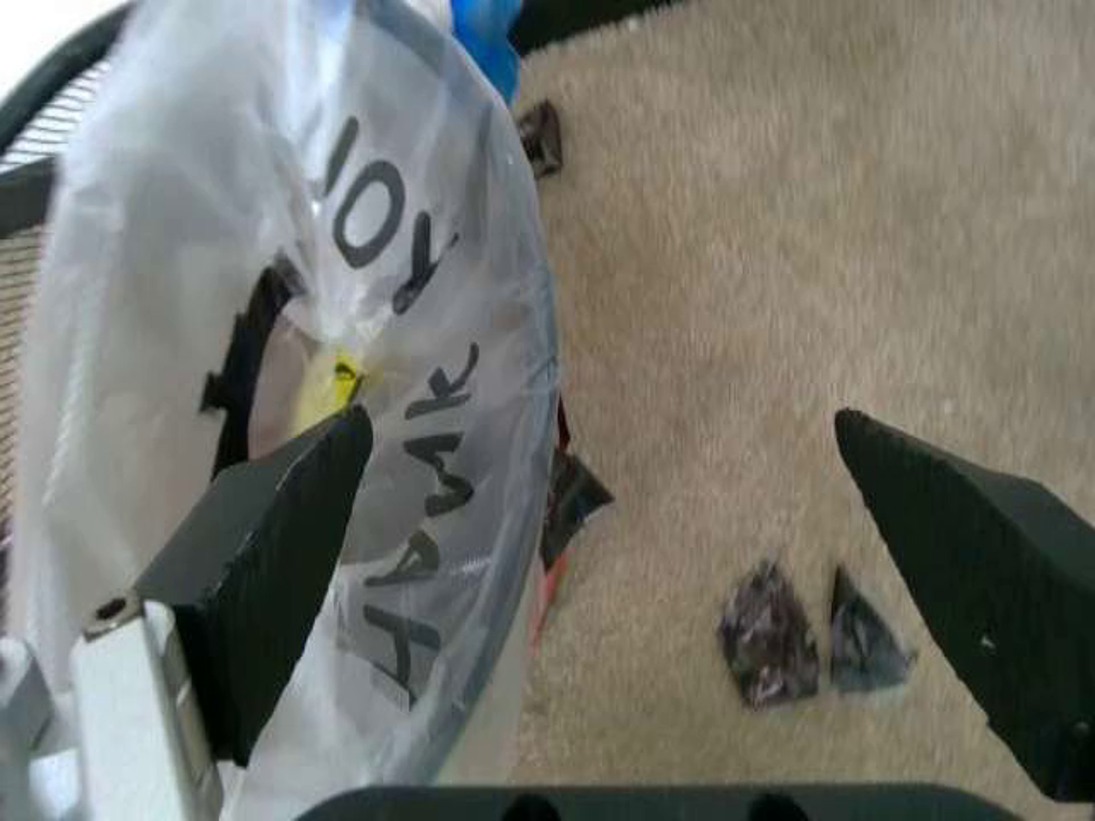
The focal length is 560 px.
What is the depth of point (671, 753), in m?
0.360
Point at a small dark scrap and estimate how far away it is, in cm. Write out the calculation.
Position in the image: (770, 649)
Edge pixels: (724, 653), (807, 621)
Size in the image = sqrt((807 - 724)^2 + (653 - 621)^2) = 89 px
Real size: about 5.5 cm
Depth = focal length * real size / size in the image = 560 * 5.5 / 89 = 34.6 cm
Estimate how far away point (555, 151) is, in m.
0.445
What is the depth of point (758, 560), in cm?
37.3
